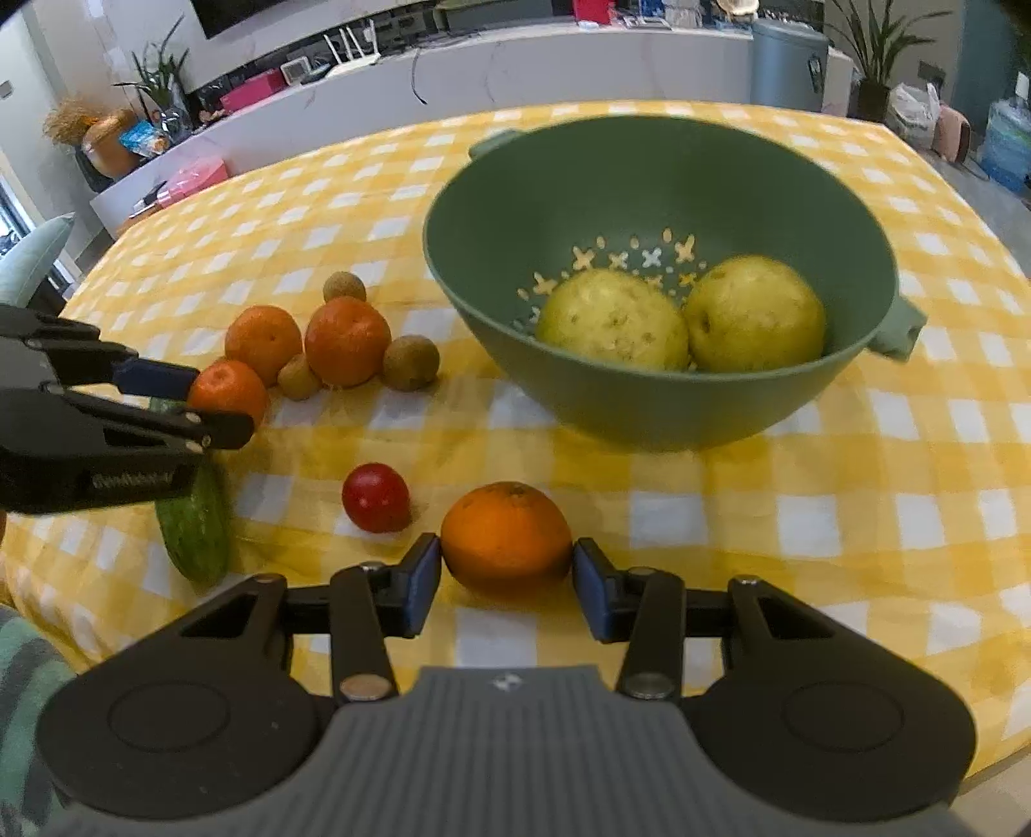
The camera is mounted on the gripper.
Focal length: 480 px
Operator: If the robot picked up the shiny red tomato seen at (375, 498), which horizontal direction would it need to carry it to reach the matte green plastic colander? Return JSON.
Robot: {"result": "right"}
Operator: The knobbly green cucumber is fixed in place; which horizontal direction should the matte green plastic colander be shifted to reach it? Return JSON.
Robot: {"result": "left"}
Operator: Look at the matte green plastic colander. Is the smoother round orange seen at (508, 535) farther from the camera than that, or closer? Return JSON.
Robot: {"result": "closer"}
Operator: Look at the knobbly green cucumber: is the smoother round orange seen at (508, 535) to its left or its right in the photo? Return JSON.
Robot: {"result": "right"}
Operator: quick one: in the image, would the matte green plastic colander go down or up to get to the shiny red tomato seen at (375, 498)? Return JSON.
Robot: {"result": "down"}
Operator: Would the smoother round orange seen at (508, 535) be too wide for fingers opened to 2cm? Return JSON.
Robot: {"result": true}
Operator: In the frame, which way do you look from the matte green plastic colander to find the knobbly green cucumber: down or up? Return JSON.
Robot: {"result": "down"}
